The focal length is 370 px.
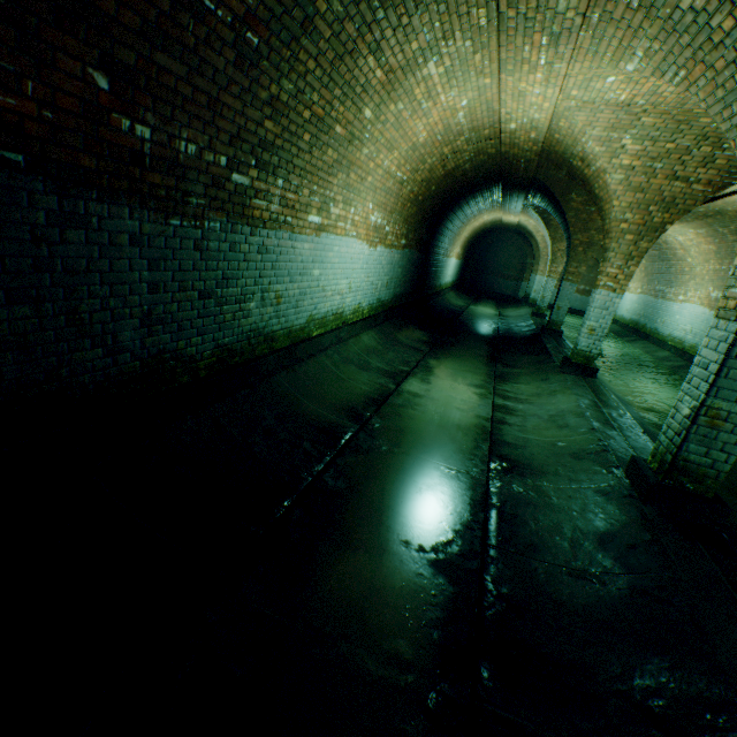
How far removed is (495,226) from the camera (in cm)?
2377

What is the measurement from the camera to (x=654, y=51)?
359cm

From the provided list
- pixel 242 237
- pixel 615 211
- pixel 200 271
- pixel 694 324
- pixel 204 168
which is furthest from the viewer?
pixel 694 324

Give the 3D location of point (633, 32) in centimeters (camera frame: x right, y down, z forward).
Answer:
(258, -326, 358)

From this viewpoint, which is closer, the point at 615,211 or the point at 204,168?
the point at 204,168

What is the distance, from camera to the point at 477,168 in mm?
9727

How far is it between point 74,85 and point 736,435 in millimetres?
5514

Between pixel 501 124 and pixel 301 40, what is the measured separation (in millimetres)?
4744

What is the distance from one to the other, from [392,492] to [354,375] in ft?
9.00

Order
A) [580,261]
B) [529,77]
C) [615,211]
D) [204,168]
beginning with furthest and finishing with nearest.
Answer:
[580,261]
[615,211]
[529,77]
[204,168]

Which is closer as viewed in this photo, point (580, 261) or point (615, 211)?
point (615, 211)

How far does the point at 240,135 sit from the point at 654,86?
523cm

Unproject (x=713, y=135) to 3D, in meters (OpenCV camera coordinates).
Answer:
(5.06, -3.42, 5.41)

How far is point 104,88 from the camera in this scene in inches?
88.5

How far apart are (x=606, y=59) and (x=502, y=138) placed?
11.0 ft

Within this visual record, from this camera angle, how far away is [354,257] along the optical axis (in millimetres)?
6855

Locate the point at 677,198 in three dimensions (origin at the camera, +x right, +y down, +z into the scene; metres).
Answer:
(5.38, -2.96, 6.41)

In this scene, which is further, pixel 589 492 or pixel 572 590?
pixel 589 492

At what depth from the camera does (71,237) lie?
2361 mm

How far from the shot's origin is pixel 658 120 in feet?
17.8

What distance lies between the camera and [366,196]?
6422 mm

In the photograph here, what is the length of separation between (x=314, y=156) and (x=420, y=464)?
396 cm

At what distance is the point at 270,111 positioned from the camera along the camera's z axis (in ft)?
11.6
